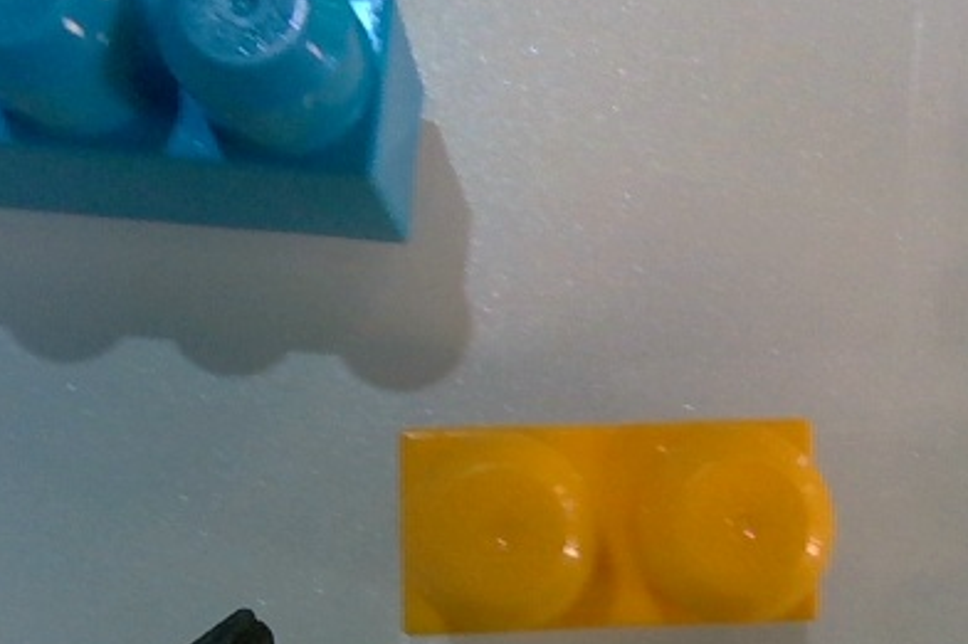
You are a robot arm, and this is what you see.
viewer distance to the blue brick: 14 cm.
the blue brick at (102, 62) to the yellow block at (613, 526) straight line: 10 cm.
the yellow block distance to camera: 14 cm.
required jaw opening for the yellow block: 3 cm.
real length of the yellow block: 6 cm.
